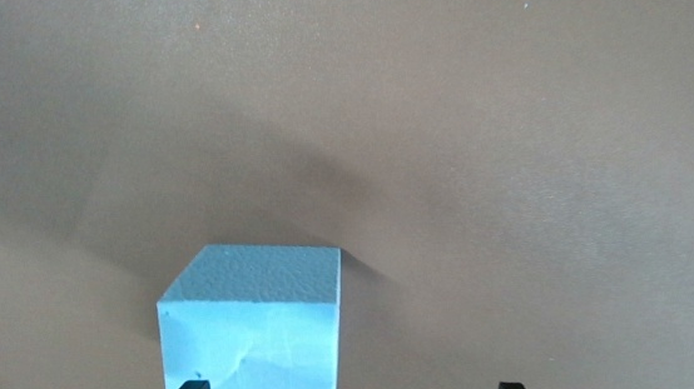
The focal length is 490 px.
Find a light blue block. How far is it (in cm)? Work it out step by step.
Pixel: (248, 318)
Edge pixels: (162, 347), (337, 347)
Size in the image = 337 - 162 = 175 px
Real size: about 5.9 cm
Distance from the camera = focal length * real size / size in the image = 490 * 5.9 / 175 = 16.5 cm
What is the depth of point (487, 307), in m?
0.233
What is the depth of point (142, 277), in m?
0.219
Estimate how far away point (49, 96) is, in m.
0.194
